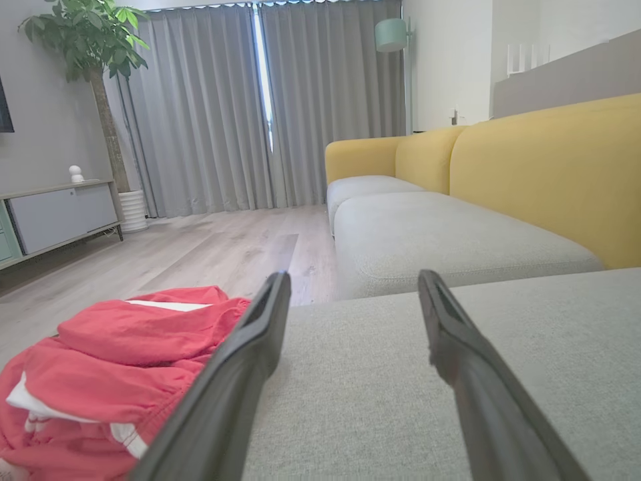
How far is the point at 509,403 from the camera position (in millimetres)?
58

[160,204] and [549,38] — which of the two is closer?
[549,38]

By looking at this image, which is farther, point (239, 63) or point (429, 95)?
point (239, 63)

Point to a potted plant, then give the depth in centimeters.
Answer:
(101,61), 284.1 centimeters

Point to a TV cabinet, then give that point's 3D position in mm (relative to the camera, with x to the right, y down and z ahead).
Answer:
(5,228), at (-1664, -65, 1814)

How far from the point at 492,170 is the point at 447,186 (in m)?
0.491

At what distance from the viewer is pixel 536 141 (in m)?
0.937

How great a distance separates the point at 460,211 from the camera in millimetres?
1061

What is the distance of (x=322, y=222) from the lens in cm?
283.0

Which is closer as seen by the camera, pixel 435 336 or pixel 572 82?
pixel 435 336

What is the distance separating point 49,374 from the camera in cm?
23.7

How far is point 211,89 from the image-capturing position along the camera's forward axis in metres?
3.551

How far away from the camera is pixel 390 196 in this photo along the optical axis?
1462 mm

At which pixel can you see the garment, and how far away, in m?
[105, 374], 0.226 m

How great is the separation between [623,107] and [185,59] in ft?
12.509

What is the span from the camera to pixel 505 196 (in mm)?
1114

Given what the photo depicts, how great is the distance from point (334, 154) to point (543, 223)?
2.159m

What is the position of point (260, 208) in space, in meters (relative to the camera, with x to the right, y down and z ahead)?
(-0.676, -0.367, 3.819)

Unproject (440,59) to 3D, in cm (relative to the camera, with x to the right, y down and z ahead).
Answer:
(91.3, -138.0, 244.1)

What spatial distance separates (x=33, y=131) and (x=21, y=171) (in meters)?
0.337
